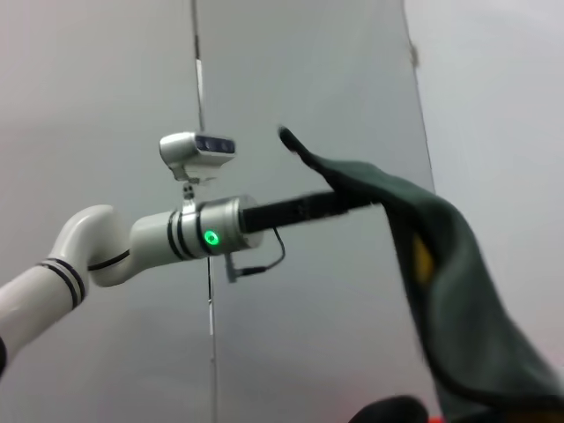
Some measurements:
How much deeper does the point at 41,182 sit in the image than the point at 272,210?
Roughly 9.4 inches
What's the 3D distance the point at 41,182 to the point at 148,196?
Roughly 5.7 inches
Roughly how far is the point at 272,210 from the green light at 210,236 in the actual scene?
Roughly 2.7 inches
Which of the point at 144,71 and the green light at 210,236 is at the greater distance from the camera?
The point at 144,71
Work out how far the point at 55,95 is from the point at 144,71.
Roughly 5.4 inches
